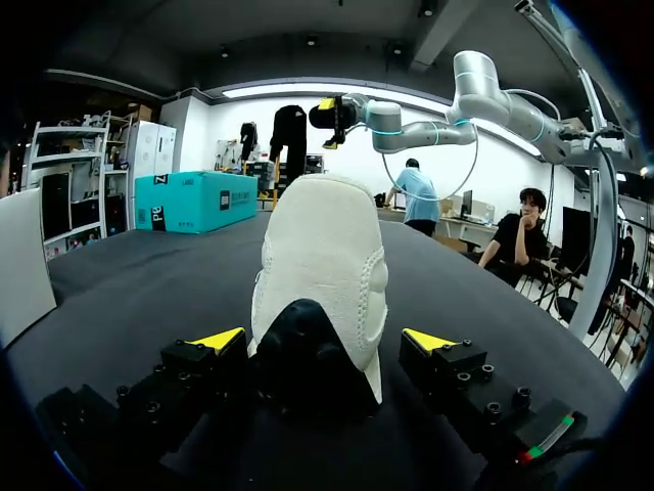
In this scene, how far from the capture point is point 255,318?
0.298 ft

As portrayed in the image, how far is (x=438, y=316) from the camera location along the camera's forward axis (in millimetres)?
212

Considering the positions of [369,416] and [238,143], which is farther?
[238,143]

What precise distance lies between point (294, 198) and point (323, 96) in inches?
148.79

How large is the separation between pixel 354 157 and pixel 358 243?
331.3 centimetres

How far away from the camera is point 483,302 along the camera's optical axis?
0.800 ft

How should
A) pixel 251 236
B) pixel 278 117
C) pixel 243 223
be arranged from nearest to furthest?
1. pixel 251 236
2. pixel 243 223
3. pixel 278 117

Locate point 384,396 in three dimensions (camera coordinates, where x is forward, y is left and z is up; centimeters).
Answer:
(11.2, -3.8, -9.4)

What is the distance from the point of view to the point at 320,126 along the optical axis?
50.7 centimetres

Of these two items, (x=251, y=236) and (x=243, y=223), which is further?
(x=243, y=223)

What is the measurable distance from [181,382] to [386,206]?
2987 millimetres

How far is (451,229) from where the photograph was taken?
2839 millimetres

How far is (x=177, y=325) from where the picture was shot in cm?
15.2

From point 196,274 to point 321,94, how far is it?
12.041ft

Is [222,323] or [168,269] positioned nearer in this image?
[222,323]

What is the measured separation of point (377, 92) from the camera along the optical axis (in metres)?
2.487

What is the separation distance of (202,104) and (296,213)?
4365 mm

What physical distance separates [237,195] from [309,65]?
312.7 centimetres

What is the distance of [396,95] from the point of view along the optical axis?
8.077ft

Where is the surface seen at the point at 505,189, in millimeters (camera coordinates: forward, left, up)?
(2845, -3344, 1129)

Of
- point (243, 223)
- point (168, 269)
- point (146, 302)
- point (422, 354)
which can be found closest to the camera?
point (422, 354)

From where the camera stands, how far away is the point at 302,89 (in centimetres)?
262.3

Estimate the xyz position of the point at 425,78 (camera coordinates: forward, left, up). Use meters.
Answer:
(2.271, -1.559, 2.671)
